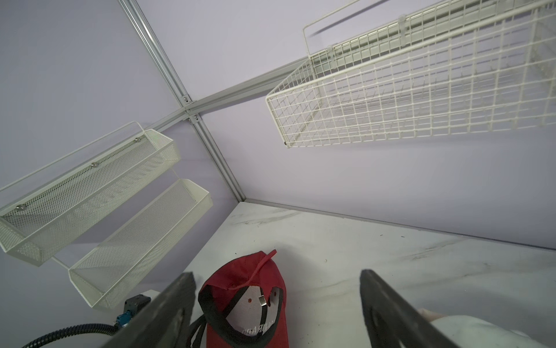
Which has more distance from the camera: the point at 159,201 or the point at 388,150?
The point at 159,201.
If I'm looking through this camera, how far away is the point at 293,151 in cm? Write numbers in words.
Fifty-four centimetres.
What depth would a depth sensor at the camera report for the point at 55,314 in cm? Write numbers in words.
Forty-five centimetres.
